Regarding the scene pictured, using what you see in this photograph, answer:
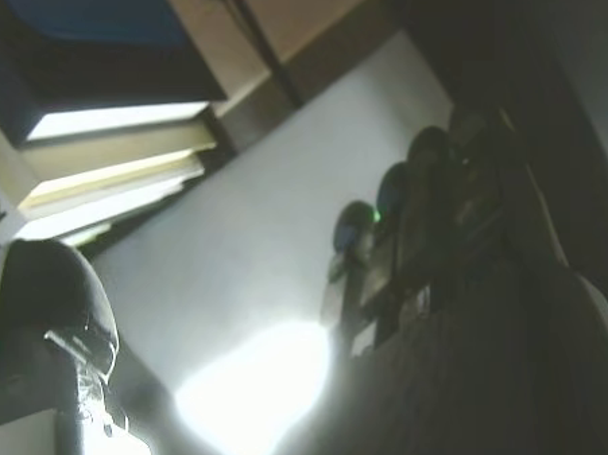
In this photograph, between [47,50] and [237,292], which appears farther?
[237,292]

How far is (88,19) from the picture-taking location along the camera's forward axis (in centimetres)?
28.8

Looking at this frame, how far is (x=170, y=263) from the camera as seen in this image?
60.3 cm

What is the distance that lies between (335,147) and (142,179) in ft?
0.611

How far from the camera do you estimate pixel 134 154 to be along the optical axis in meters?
0.311

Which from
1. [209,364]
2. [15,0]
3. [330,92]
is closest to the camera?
[15,0]

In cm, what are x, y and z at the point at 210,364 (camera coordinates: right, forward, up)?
(-13.3, 64.2, -19.7)

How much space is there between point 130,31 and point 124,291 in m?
0.428

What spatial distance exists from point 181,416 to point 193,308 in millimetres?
230

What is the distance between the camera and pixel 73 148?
27.7 cm

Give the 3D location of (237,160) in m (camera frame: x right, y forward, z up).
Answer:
(-0.070, 0.508, 0.071)

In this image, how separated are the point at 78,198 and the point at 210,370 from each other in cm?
41.9

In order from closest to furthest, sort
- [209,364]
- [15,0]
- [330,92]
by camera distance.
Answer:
[15,0], [330,92], [209,364]

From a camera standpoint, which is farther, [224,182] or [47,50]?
[224,182]

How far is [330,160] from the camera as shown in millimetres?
457

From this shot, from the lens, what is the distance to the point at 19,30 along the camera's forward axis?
24.8 cm

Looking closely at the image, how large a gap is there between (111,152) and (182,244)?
0.968ft

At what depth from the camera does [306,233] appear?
1.639 ft

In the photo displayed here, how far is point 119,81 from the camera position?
11.22 inches

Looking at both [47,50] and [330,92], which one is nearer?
[47,50]

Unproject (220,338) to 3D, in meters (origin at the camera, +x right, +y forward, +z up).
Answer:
(-0.114, 0.615, -0.153)

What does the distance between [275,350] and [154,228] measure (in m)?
0.219

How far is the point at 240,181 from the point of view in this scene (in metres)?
0.515
